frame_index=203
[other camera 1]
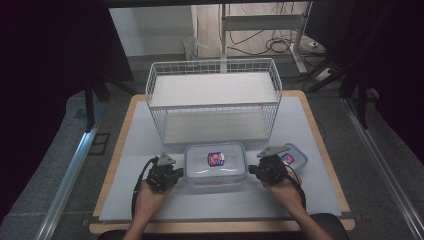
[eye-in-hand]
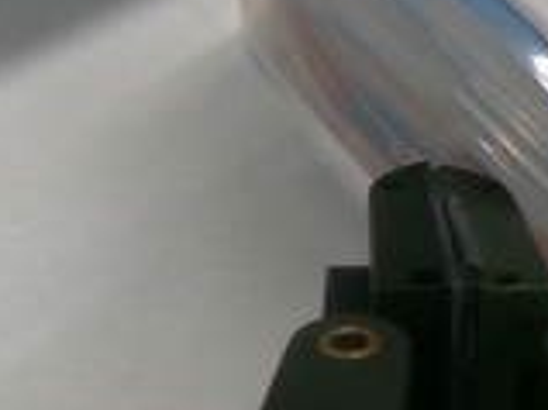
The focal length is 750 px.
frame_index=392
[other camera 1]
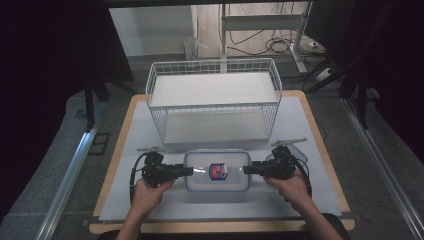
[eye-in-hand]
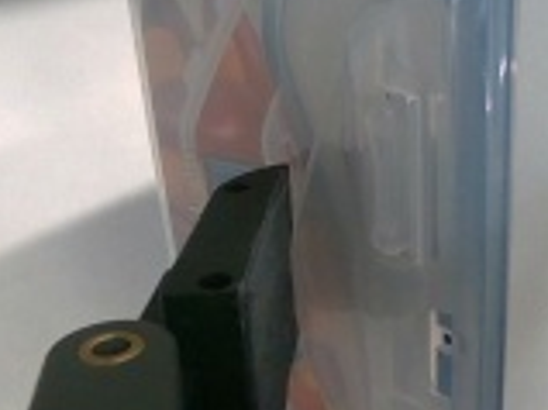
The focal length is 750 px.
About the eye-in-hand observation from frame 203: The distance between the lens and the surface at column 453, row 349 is 8 cm.
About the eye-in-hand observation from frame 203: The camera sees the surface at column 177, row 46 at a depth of 17 cm.
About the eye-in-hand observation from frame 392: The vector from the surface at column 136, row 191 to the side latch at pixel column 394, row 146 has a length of 10 cm.
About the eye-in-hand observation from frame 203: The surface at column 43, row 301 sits 14 cm from the camera.
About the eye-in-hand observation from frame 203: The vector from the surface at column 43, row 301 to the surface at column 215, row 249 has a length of 3 cm.
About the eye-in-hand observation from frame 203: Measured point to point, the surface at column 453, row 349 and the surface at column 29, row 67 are 12 cm apart.
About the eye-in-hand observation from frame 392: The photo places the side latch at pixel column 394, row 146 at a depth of 10 cm.
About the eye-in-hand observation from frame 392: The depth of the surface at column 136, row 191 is 19 cm.
